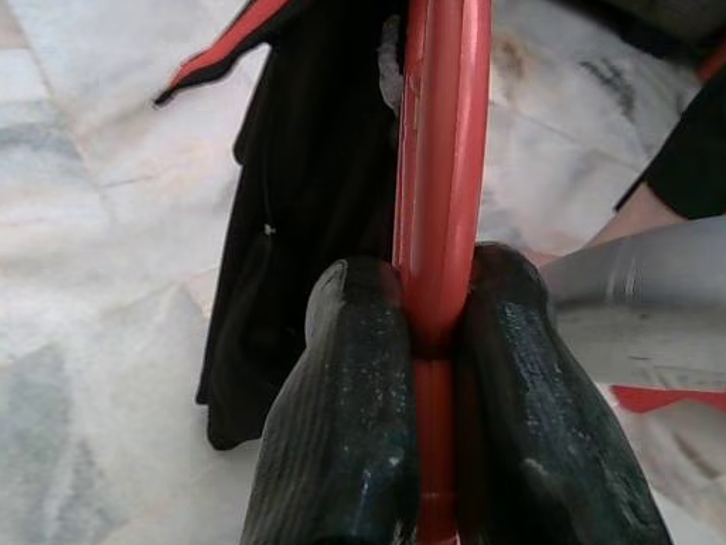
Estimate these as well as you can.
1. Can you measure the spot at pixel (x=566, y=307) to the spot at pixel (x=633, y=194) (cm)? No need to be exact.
43 cm
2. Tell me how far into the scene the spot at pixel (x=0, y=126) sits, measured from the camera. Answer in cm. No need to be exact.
88 cm
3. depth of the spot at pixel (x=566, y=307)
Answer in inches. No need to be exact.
15 in
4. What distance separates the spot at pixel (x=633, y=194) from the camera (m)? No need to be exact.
0.72 m
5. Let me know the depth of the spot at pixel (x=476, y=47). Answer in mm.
69 mm
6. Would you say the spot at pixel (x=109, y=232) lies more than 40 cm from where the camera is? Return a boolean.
true
